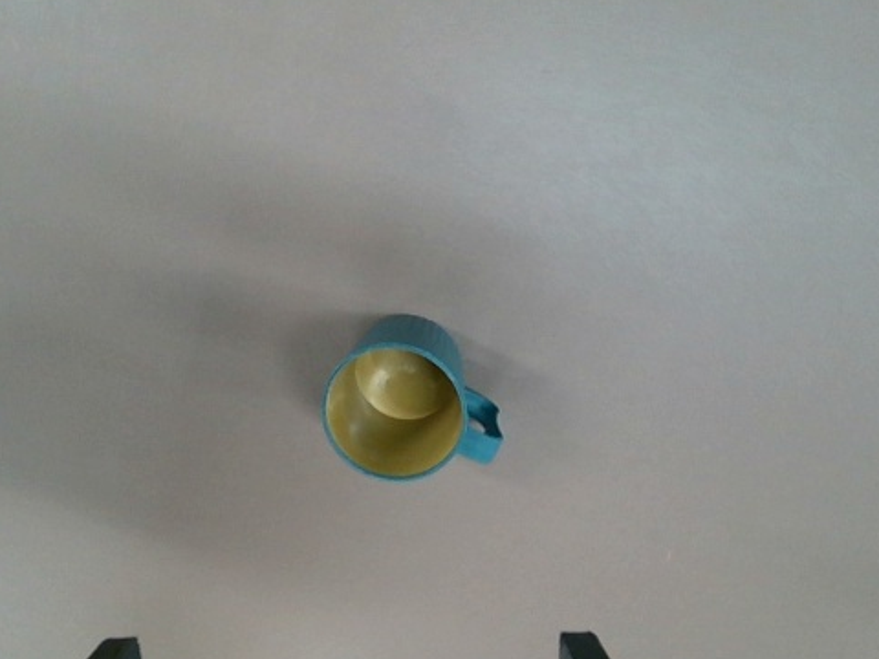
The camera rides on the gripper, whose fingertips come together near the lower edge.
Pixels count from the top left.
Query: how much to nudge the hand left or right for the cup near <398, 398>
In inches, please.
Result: right 0.5 inches
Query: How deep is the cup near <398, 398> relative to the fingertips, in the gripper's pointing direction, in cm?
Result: 31.7 centimeters
